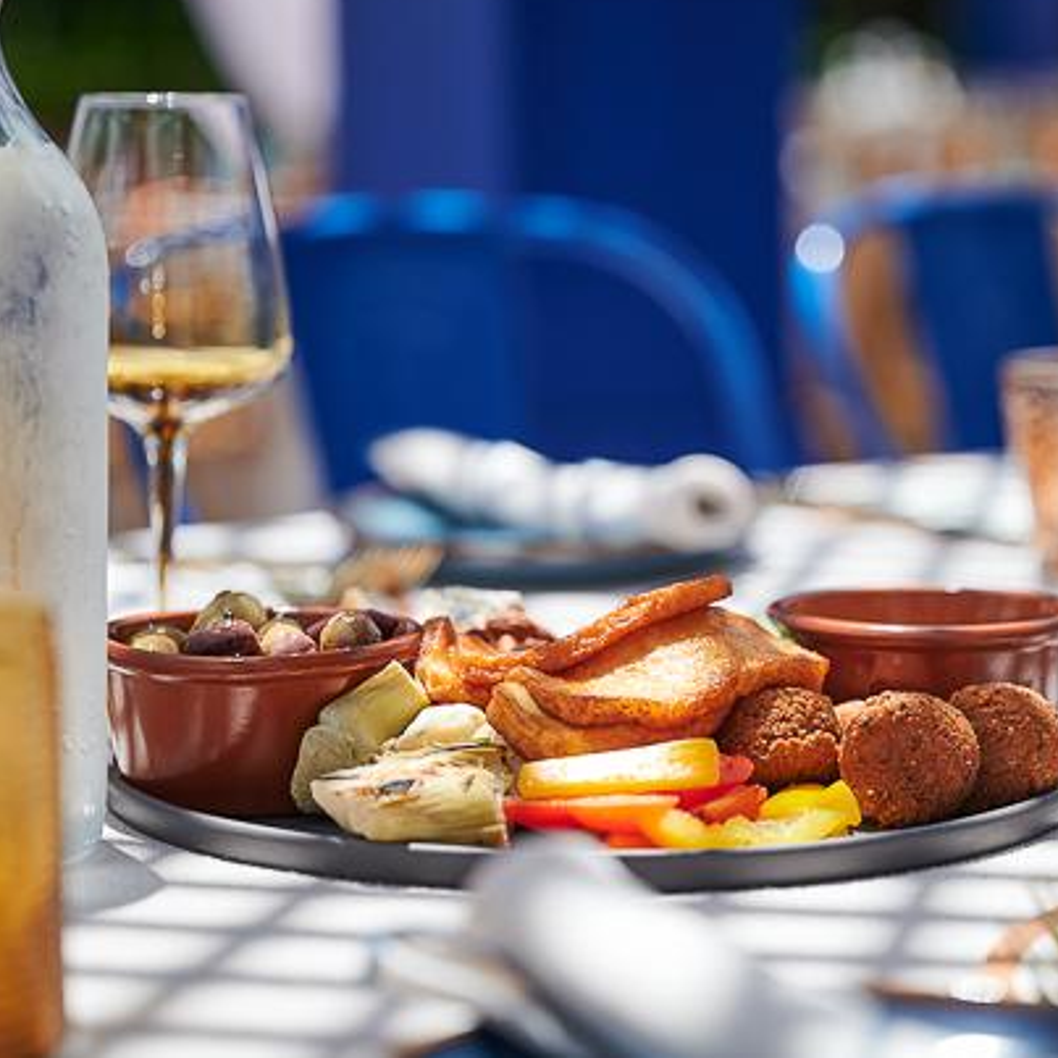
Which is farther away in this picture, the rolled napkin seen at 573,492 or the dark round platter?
It would be the rolled napkin.
